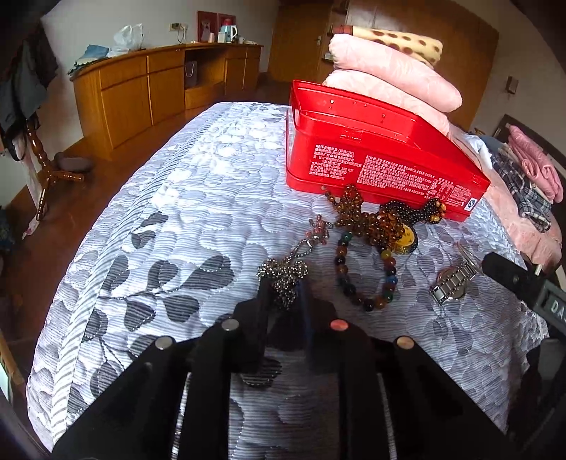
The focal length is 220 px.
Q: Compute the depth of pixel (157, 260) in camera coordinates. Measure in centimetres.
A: 12.5 cm
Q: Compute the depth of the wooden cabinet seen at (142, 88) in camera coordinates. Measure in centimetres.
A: 98.1 cm
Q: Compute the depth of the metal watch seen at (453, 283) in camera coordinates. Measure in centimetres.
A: 13.4 cm
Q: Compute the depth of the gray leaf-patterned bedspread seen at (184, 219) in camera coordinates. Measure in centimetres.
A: 15.2 cm
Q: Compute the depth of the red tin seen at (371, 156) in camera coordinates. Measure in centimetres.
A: 16.2 cm
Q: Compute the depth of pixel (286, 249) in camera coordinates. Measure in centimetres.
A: 14.7 cm
